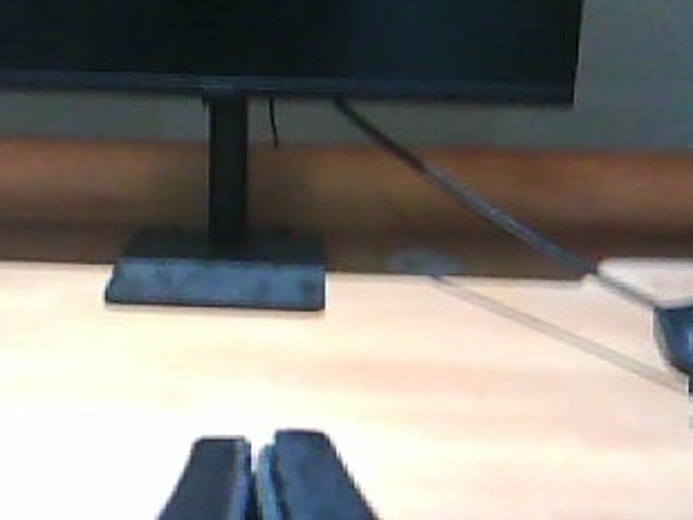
Let me know the depth of the surface at (393, 411). Use centimetres.
Answer: 70.8 centimetres.
Seen from the camera, which is farther off, the surface at (131, 335) or the surface at (357, 247)?
Answer: The surface at (357, 247).
For this image, determine the depth of the surface at (494, 50). Use centimetres.
Answer: 84.3 centimetres.
Estimate the distance from the camera to the surface at (409, 357). Use centimetres.
Answer: 79.2 centimetres.
Camera distance of the surface at (77, 379) in centimetres?
Answer: 72.2 centimetres.
What is the distance between the camera and the surface at (164, 292) in centimetres?
Answer: 86.3 centimetres.
